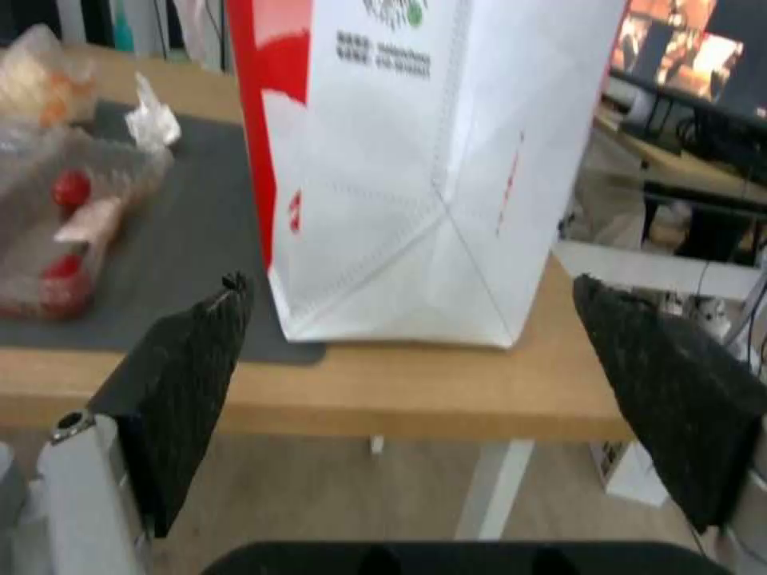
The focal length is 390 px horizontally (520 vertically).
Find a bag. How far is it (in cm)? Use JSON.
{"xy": [415, 160], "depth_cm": 26.7}
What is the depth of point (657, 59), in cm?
104.0
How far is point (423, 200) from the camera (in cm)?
27.8
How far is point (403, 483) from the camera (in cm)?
124.6
